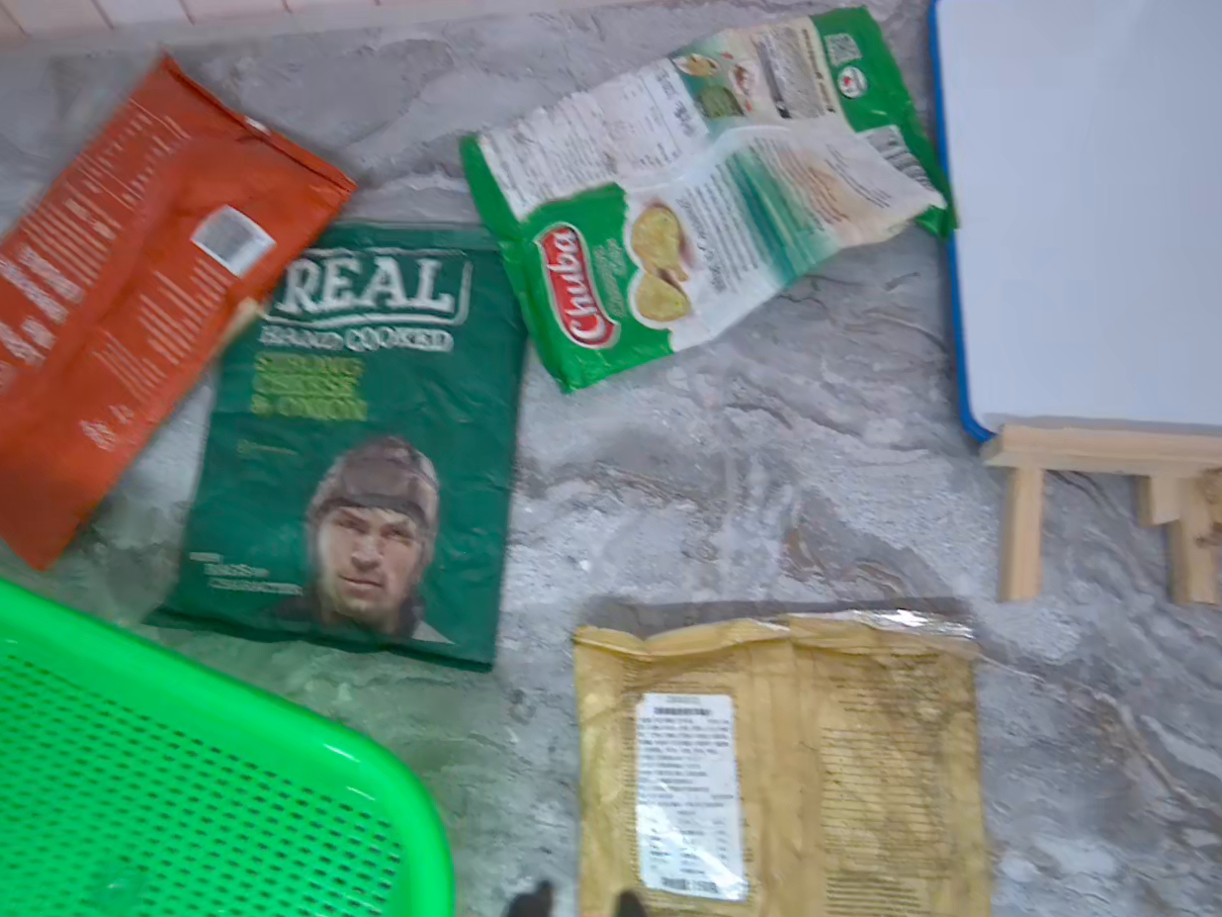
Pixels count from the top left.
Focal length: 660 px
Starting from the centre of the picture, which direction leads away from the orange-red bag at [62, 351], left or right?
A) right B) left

A

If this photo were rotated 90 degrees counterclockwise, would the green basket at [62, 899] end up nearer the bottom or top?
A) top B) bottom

B

